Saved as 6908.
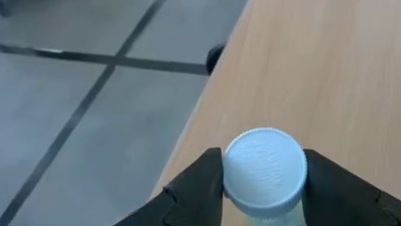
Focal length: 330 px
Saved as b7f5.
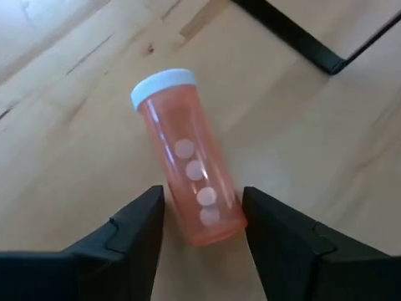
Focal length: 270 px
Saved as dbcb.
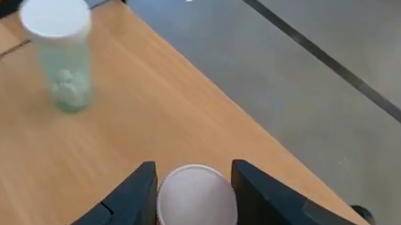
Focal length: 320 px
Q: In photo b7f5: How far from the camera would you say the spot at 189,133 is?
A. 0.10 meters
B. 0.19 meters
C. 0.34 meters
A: A
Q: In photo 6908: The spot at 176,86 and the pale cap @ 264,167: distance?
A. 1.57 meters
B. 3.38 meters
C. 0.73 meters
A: A
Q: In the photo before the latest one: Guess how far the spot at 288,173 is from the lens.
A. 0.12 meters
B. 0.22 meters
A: A
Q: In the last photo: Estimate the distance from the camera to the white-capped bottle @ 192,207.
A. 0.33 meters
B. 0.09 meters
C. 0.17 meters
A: B
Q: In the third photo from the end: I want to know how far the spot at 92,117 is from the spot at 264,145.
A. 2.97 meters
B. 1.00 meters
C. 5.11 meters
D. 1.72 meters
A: D
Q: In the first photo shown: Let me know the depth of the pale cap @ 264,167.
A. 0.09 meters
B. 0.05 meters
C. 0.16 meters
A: A
